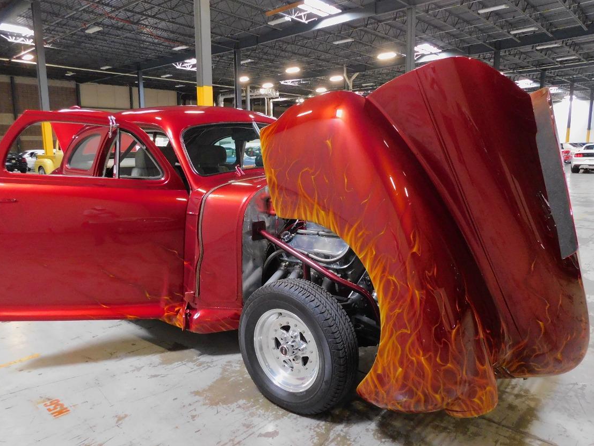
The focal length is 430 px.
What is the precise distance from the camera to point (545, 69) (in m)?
29.8

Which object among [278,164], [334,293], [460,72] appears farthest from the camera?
[334,293]

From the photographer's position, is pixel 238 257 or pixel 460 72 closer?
pixel 460 72

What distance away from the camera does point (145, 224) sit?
2653 mm

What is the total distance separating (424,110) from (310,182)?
58 cm

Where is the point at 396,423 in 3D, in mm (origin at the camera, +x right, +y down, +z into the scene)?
(514, 1043, 2241)

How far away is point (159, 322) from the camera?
3.55 m

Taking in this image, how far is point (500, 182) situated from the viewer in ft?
6.06

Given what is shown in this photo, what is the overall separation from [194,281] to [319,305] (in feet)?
3.28

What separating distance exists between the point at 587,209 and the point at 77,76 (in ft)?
104

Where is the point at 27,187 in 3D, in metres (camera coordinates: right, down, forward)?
(-1.68, -0.22, 2.60)

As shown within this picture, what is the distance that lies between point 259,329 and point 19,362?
5.83 ft

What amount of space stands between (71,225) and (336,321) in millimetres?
1722

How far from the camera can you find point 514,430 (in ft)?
7.17

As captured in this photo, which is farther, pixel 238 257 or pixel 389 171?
pixel 238 257

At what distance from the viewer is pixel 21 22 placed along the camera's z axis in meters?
17.8

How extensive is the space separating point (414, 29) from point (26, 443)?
16.0 meters

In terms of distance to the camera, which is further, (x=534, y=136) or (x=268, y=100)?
(x=268, y=100)

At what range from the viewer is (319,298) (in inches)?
83.4

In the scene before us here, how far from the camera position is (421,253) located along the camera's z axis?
69.7 inches

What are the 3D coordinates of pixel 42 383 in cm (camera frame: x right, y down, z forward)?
(-157, 99, 257)

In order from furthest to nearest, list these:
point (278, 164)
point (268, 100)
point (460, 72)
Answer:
point (268, 100), point (278, 164), point (460, 72)

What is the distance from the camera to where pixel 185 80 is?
3194cm
